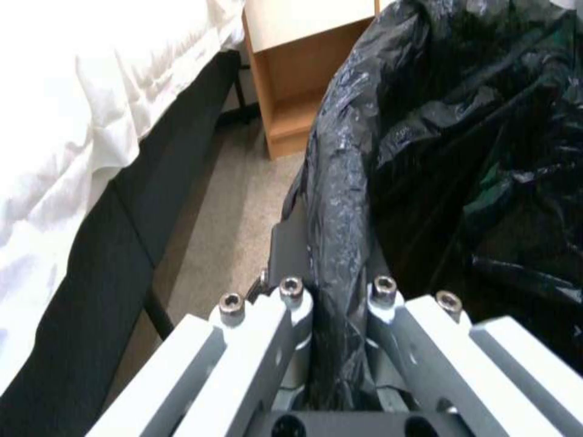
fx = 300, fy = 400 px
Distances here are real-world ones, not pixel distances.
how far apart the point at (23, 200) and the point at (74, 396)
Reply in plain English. I get 16 cm.
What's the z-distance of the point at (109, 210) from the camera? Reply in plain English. Its depth is about 36 cm.
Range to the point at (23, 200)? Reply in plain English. Looks like 21 cm.
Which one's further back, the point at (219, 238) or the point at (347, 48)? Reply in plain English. That would be the point at (347, 48).
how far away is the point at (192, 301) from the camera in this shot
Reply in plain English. 68 cm, roughly.
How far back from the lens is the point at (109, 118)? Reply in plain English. Maybe 30 cm.
